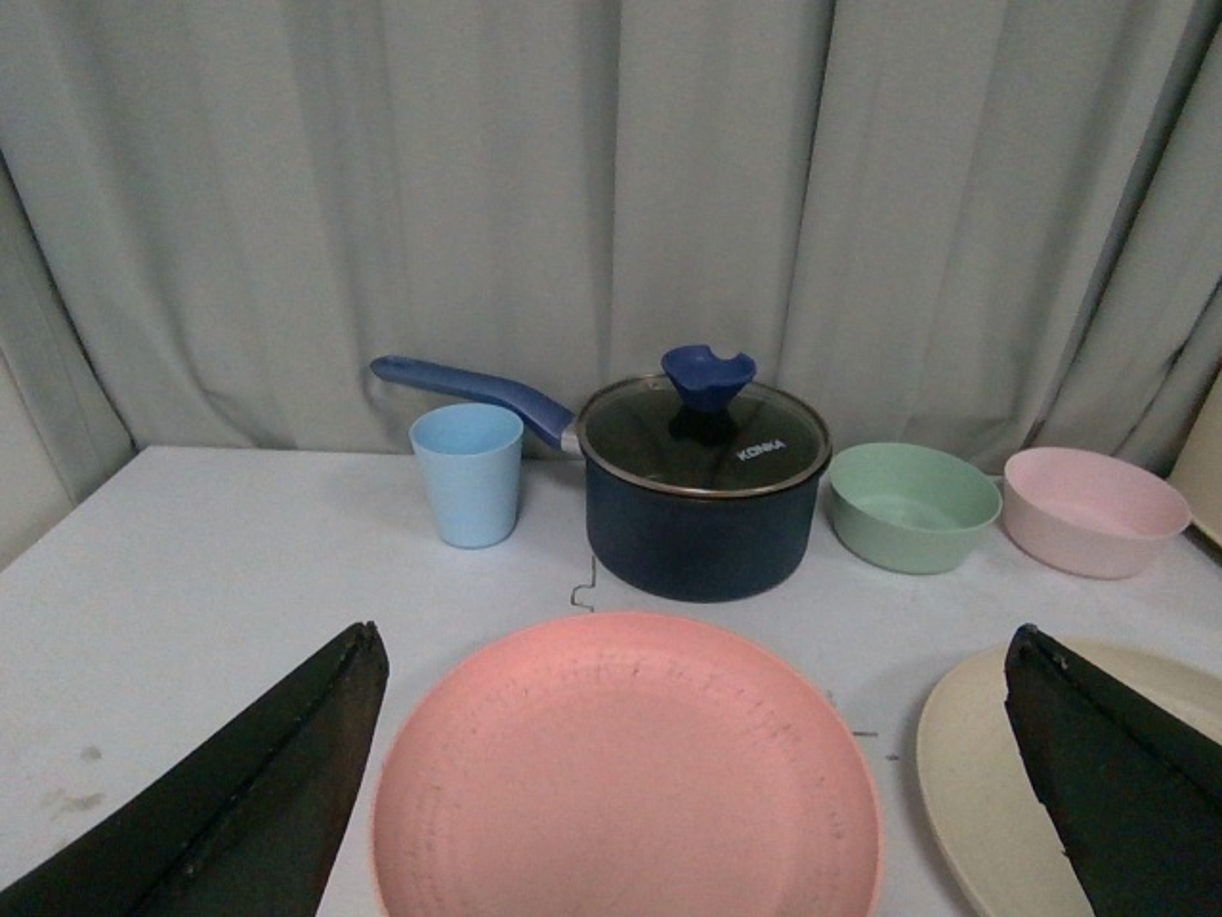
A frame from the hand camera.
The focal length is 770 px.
how far between the green bowl @ x=913, y=507 and the pink plate @ x=613, y=763
(1) 26.7 inches
(2) 13.1 inches
-> 2
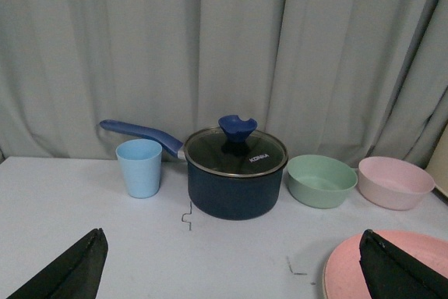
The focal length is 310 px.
how far between the green bowl @ x=322, y=181 and the small pink bowl @ x=386, y=190
(1) 8.0 inches
(2) 2.4 inches
(3) 4.4 inches
-> 3
